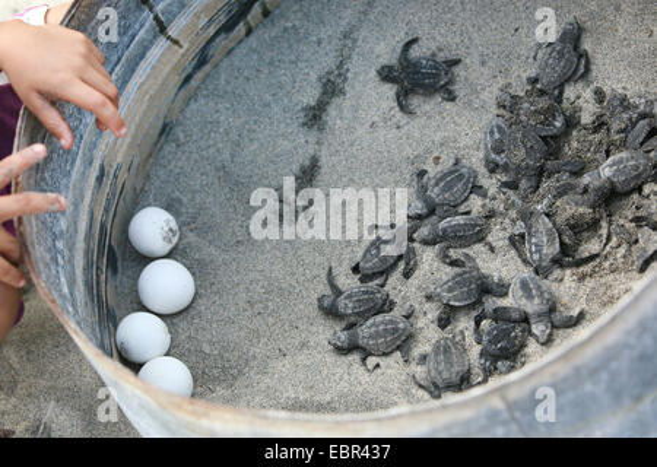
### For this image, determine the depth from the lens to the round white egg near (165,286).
about 0.758 m

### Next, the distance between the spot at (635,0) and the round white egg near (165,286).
about 0.418 m

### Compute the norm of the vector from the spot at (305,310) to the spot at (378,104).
about 0.182 m

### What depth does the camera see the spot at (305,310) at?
about 0.774 m

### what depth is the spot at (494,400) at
about 0.531 m

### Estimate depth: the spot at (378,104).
about 0.855 m

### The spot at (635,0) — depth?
about 0.849 m

